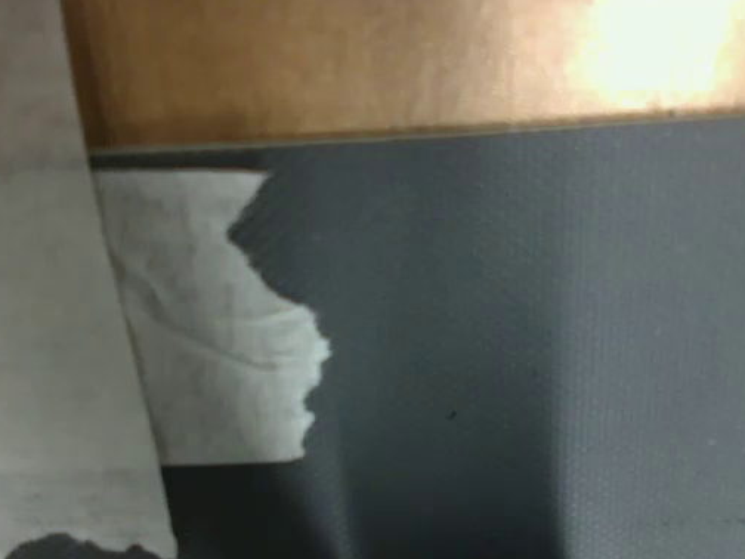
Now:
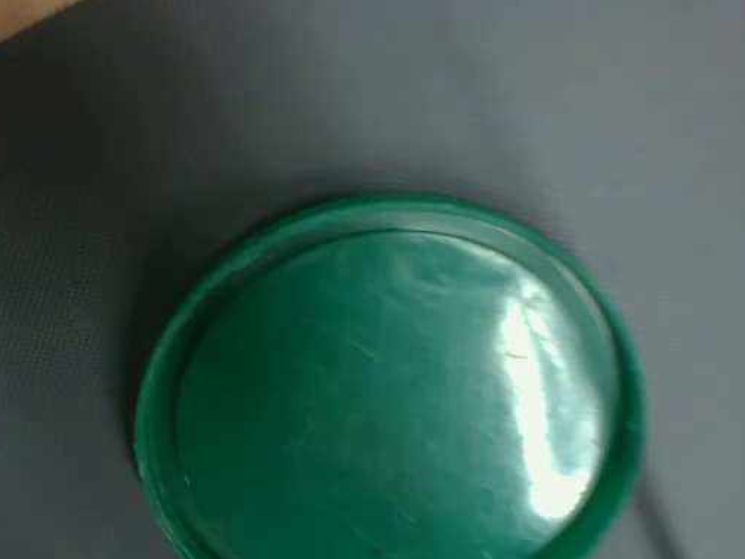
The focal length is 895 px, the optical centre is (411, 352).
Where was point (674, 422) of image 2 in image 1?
out of view
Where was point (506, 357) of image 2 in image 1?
out of view
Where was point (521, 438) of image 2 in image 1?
out of view
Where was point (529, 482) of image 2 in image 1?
out of view
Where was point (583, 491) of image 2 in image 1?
out of view
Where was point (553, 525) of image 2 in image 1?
out of view
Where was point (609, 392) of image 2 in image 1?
out of view
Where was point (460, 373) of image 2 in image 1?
out of view
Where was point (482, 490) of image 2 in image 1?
out of view
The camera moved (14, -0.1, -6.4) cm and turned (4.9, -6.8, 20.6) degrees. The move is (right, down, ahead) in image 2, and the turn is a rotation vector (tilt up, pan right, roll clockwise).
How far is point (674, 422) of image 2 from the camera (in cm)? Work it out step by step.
In image 1: out of view, so can't triangulate
Depth by eye ~ 16.9 cm
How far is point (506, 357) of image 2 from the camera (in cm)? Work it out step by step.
In image 1: out of view, so can't triangulate
Depth by eye ~ 15.6 cm
